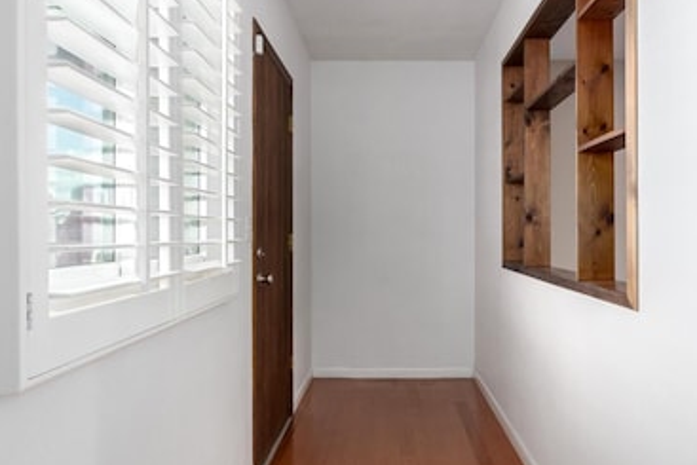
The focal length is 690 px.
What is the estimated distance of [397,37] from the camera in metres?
4.71

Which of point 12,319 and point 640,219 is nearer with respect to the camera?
point 12,319

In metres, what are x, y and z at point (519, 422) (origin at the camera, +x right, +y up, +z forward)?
(0.89, -0.99, 3.54)

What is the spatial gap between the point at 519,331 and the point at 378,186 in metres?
2.14

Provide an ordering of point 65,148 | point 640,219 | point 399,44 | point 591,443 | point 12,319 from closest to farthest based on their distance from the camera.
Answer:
1. point 12,319
2. point 65,148
3. point 640,219
4. point 591,443
5. point 399,44

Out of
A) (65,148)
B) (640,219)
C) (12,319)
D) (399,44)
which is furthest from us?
(399,44)

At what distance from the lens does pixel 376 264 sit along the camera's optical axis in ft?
17.9

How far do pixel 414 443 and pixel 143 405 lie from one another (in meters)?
2.29

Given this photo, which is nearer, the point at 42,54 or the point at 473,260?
the point at 42,54

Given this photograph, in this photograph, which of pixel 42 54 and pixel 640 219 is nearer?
pixel 42 54

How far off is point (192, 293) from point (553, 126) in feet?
13.9

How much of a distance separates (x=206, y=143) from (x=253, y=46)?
1.01m

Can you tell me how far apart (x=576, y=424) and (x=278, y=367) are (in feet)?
5.76

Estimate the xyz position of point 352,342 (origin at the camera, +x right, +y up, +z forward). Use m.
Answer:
(0.04, -0.87, 5.45)

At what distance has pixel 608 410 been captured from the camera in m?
2.11

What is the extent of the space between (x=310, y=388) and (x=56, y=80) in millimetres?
4107

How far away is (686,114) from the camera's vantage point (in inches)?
61.6

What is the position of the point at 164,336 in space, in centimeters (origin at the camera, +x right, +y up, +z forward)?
(-50, -28, 191)

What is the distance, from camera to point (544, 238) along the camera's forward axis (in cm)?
373

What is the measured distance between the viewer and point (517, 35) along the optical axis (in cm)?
364

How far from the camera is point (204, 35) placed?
2.25 meters

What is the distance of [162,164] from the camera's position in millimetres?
1842

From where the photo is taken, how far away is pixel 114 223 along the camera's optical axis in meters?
1.63
